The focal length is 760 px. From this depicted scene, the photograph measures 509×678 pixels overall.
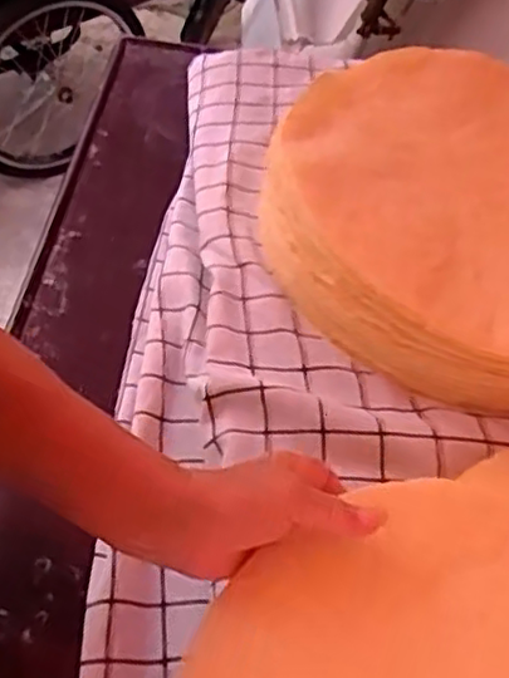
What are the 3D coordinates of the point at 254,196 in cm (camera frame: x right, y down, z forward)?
(0.0, -13.7, 71.5)

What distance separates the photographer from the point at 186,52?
2.904ft

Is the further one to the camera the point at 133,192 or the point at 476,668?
the point at 133,192

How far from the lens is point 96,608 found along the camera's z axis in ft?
1.683

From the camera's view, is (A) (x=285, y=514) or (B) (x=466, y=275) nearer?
(A) (x=285, y=514)

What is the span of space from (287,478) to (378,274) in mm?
195

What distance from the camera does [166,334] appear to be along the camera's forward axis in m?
0.648

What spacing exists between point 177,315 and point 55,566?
220 mm

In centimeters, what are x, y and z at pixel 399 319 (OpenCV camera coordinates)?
(10.4, -1.6, 55.8)

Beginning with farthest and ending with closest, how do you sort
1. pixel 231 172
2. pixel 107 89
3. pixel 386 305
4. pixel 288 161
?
pixel 107 89, pixel 231 172, pixel 288 161, pixel 386 305

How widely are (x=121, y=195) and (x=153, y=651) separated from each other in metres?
0.424

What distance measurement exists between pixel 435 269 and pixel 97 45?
185.8 centimetres

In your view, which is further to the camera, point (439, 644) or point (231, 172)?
point (231, 172)

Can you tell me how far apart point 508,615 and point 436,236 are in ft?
0.904

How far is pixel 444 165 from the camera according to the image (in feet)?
2.201

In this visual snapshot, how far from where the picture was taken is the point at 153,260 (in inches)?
27.38

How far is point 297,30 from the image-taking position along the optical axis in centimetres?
158.6

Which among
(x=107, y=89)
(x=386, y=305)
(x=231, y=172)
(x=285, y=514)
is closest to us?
(x=285, y=514)

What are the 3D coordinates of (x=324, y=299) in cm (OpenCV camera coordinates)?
(5.4, -3.2, 59.6)

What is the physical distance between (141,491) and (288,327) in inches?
9.71

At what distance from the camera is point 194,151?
74.8 centimetres

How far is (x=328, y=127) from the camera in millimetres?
664

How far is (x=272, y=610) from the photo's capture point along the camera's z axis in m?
0.429
